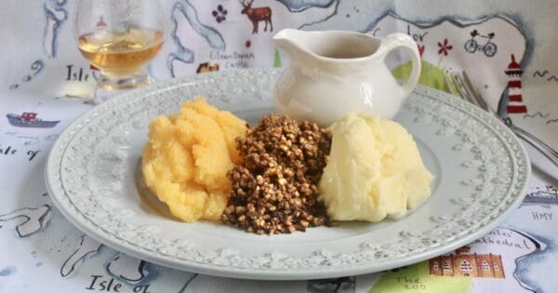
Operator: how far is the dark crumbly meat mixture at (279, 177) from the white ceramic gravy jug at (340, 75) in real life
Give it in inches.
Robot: 4.1 in
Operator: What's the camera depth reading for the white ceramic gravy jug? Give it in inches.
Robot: 29.0 in
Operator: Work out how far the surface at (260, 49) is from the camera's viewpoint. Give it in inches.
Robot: 36.5 in
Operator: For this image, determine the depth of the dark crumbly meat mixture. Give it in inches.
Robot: 26.1 in
